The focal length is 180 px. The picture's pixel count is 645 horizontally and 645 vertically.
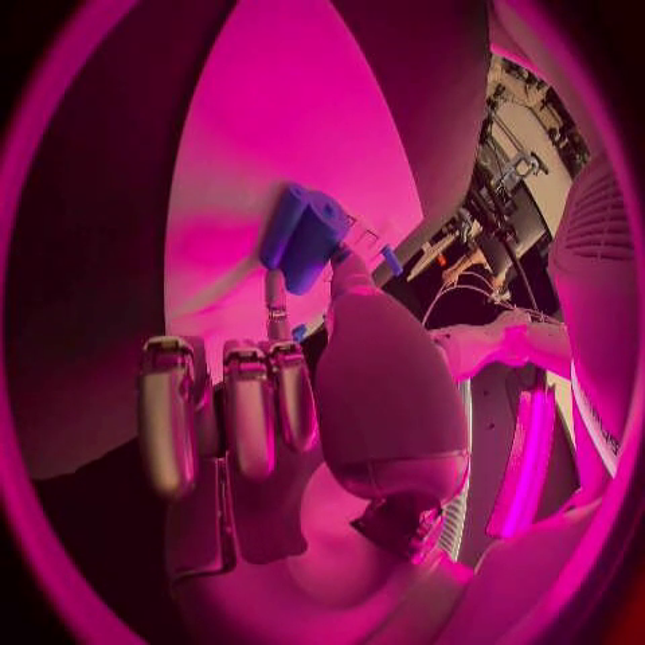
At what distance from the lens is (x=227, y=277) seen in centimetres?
12.6

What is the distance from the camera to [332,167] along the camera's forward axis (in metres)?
0.104

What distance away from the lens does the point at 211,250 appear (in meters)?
0.099

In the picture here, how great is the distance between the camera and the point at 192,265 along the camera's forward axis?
0.316 feet

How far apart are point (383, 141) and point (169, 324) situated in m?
0.200

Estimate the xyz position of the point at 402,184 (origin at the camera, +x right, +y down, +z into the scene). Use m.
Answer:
(0.093, -0.122, 0.167)

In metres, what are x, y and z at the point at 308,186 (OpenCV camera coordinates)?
(-0.006, -0.071, 0.107)

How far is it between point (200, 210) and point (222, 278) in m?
0.054

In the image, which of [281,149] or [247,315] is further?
[247,315]

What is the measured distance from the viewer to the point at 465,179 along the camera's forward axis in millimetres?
281

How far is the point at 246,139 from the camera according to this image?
63mm

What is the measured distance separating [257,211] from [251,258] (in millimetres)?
36

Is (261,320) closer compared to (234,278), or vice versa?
(234,278)

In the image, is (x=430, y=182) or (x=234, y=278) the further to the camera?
(x=430, y=182)

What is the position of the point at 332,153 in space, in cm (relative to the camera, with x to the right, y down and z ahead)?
(0.9, -8.4, 9.5)

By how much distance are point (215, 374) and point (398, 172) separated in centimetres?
33.3

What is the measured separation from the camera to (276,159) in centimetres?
8.0

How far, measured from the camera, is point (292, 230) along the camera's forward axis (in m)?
0.112

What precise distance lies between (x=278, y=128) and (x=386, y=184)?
0.126 m

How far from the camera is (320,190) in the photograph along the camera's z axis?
4.53 inches

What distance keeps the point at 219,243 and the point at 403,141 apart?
0.157 meters

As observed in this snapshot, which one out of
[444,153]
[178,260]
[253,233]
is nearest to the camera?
[178,260]

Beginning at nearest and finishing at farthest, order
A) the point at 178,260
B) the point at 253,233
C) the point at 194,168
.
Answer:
1. the point at 194,168
2. the point at 178,260
3. the point at 253,233
